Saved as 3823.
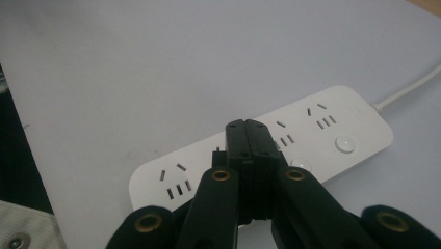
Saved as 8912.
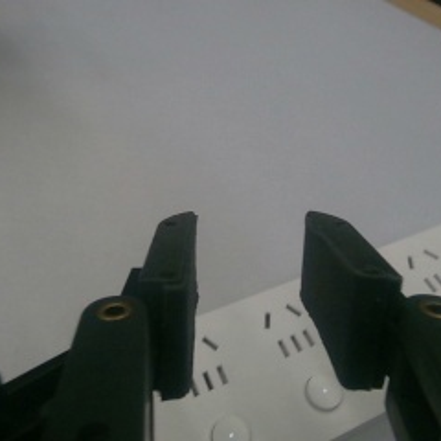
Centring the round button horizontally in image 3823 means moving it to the left.
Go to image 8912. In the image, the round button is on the right.
